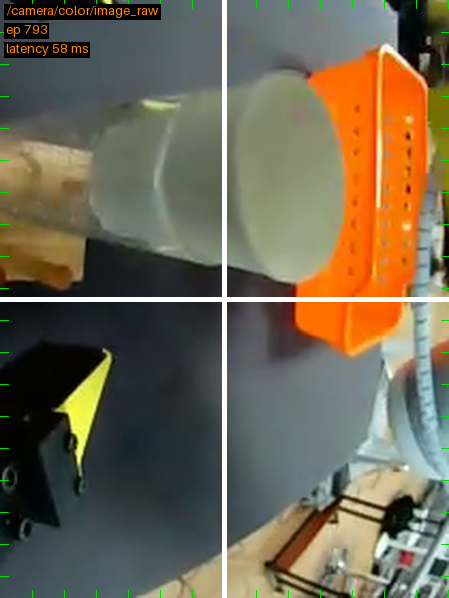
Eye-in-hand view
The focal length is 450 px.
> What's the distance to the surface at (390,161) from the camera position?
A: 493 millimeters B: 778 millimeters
A
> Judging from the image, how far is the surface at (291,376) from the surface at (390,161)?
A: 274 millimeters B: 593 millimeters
A
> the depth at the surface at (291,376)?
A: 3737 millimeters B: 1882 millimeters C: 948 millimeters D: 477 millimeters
D
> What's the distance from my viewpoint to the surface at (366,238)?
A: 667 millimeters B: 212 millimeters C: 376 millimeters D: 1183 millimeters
C
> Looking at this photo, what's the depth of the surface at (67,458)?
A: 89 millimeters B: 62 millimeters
A
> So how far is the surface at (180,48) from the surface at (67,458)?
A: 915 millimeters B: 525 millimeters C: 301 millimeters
C
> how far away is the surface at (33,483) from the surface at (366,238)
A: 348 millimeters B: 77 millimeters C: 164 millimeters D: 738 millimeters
A
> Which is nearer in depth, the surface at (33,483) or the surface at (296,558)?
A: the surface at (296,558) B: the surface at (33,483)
B
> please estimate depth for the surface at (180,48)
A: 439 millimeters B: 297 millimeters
B
